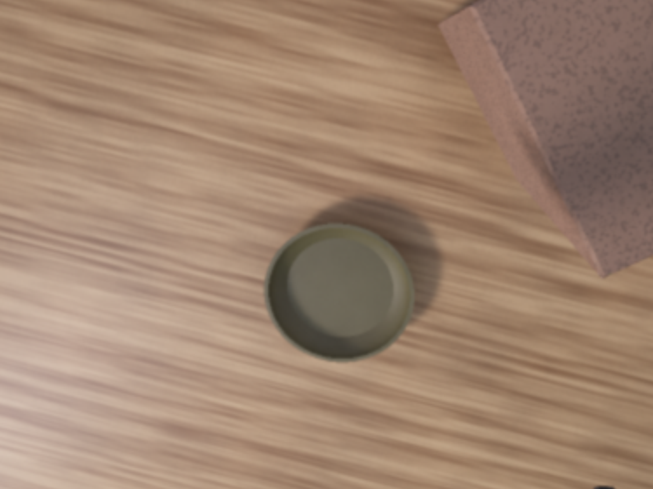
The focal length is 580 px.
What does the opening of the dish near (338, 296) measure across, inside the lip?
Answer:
57 mm
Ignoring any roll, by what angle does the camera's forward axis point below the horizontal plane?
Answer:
70°
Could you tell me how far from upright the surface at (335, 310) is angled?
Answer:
90°
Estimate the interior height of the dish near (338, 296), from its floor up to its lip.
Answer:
7 mm
